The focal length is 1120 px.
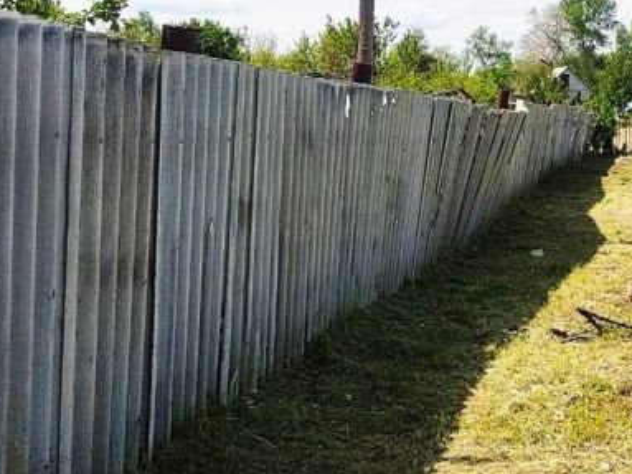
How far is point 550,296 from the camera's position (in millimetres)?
8134

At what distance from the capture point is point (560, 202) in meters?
15.9

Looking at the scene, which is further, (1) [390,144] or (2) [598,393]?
(1) [390,144]

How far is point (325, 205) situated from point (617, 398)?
1939 millimetres

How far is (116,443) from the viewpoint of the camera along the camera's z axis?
390cm

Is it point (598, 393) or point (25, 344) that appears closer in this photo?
point (25, 344)

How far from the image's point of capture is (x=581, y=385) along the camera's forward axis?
542 centimetres

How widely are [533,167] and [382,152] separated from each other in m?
9.82

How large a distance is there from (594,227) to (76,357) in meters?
9.86

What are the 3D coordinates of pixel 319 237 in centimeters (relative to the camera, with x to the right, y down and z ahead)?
(2, 0, 618)

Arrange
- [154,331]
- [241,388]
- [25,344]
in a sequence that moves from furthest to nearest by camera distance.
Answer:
[241,388]
[154,331]
[25,344]

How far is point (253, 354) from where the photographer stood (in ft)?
17.2

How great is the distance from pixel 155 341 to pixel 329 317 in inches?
96.6

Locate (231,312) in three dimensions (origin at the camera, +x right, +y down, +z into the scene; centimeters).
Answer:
(-37, 33, 494)

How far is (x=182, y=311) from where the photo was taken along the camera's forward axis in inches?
173

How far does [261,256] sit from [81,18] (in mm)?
2733

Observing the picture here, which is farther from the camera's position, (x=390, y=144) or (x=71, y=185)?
(x=390, y=144)

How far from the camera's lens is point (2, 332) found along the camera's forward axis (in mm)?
3168

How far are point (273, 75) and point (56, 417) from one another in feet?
7.47

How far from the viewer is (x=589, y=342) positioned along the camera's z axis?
21.1 feet

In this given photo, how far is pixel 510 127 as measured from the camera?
1285cm

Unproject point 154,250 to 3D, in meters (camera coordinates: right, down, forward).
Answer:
(-0.59, 0.05, 4.14)

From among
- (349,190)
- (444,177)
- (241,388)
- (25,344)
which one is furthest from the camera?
(444,177)
